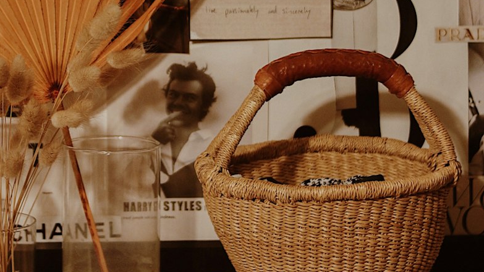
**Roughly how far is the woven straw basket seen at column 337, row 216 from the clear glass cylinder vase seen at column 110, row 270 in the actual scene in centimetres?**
21.7 cm

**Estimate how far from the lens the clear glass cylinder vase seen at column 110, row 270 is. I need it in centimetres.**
108.0 cm

